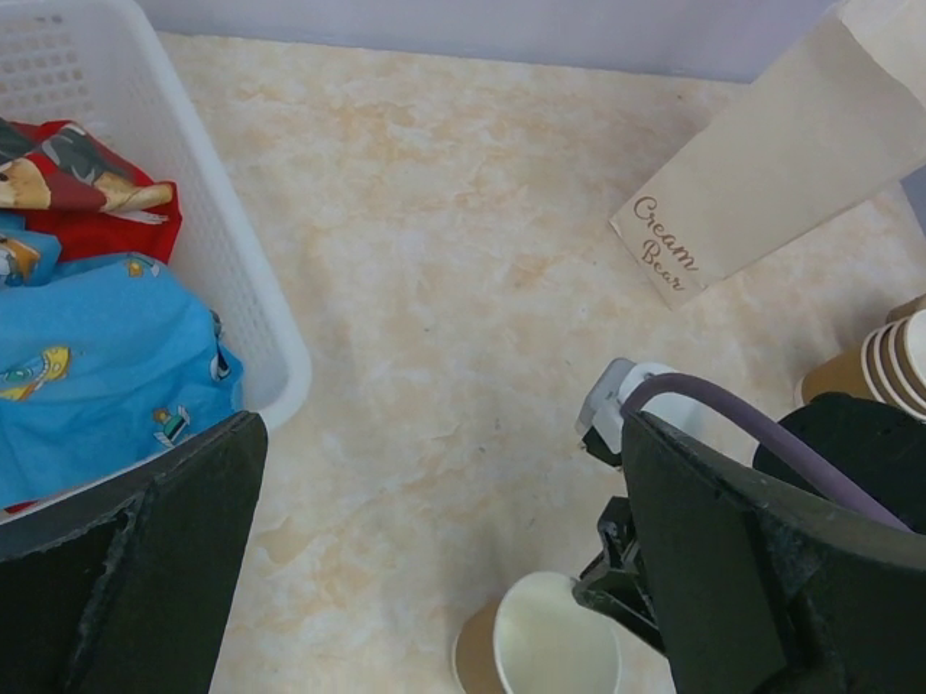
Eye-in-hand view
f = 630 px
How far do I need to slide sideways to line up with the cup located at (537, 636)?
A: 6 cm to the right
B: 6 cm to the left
A
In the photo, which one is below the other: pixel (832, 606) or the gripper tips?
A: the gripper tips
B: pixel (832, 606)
B
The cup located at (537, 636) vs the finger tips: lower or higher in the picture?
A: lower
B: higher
A
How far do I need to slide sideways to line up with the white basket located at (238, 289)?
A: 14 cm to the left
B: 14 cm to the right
A
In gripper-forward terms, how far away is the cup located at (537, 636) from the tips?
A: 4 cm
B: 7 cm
A
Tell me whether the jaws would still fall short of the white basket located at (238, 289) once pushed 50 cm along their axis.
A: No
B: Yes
A
